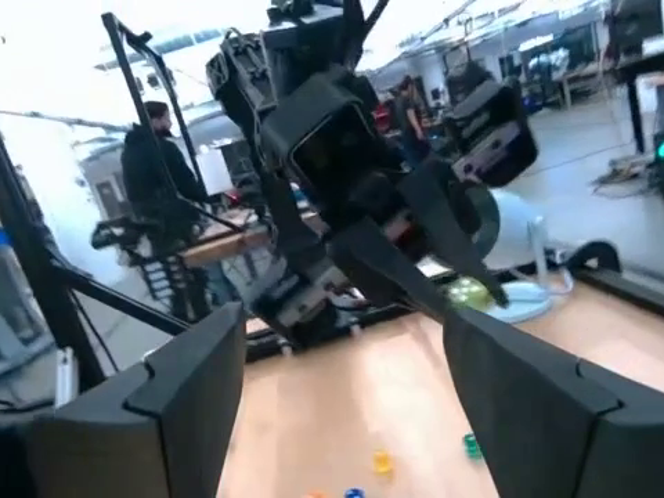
Is pixel 428,376 less than 1 metre away from where the picture was taken? Return a boolean. -> true
Could you tell me how far apart pixel 428,376 and pixel 417,237 really are? Report lengths in meters. -> I get 0.329 metres.
What's the depth to pixel 417,237? Report lengths in meters. -> I'd estimate 0.222 metres.
does pixel 338,54 sit further than 0.2 metres away from the lens
Return a boolean. -> true
Compute the norm of the vector from pixel 657,230 to pixel 292,367. Report lengths in meters. -> About 2.855 metres.
